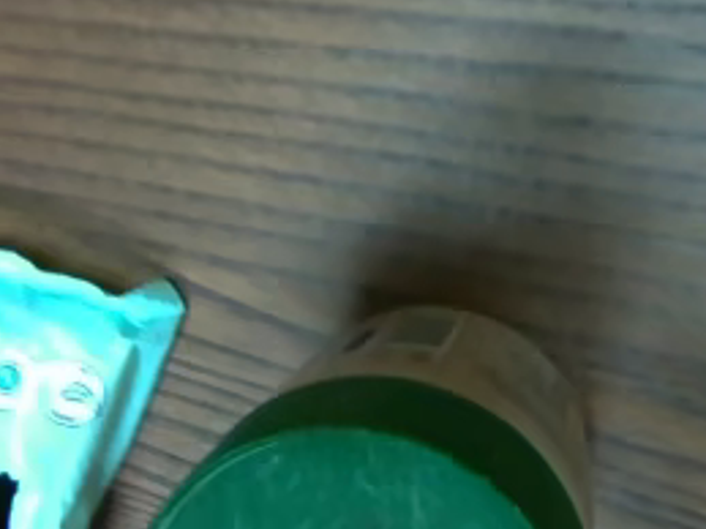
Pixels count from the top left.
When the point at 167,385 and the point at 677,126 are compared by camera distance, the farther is the point at 167,385.
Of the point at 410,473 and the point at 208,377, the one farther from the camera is the point at 208,377.
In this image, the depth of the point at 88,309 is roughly 20.2 cm.
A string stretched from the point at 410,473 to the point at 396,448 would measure 0.4 cm.
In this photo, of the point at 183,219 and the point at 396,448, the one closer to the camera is the point at 396,448.
